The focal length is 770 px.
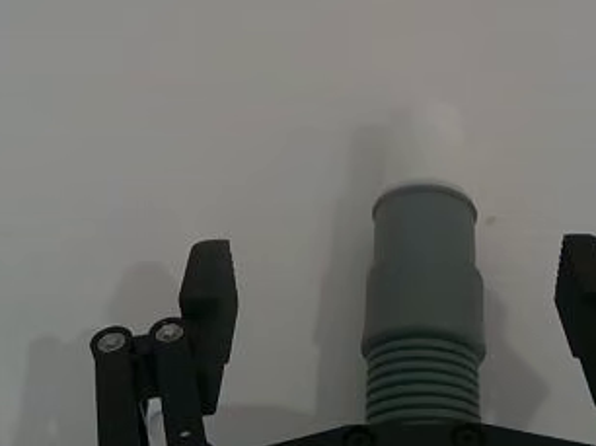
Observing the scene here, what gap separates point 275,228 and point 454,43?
88mm

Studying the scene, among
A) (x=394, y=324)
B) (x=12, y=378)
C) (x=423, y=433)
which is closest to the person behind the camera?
(x=423, y=433)

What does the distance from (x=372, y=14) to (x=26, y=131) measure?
0.122 m

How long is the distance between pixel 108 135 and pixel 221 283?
0.106 m

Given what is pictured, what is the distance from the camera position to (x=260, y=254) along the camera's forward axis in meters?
0.229

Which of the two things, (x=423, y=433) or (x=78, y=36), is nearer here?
(x=423, y=433)

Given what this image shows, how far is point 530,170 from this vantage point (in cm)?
22.6

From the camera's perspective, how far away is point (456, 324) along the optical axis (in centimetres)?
16.1

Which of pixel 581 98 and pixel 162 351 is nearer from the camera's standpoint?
pixel 162 351

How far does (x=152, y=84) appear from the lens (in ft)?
0.853

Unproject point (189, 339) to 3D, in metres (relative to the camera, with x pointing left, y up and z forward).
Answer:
(0.021, -0.023, 0.156)

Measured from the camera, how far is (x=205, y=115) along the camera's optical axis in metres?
0.252

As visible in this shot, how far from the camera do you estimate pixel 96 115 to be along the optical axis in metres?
0.256

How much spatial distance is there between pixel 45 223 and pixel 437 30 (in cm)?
14.1

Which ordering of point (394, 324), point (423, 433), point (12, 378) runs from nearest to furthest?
point (423, 433), point (394, 324), point (12, 378)

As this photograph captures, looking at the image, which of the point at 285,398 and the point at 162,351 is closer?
the point at 162,351

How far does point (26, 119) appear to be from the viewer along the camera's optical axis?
25.7 centimetres

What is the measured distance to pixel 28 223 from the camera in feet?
0.789

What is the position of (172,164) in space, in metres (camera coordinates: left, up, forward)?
(0.039, 0.019, 0.244)

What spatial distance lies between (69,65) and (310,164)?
0.094 meters

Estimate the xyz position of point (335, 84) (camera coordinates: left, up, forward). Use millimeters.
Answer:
(-13, 46, 254)

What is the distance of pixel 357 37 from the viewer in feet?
0.855

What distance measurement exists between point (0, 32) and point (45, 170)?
2.52 inches
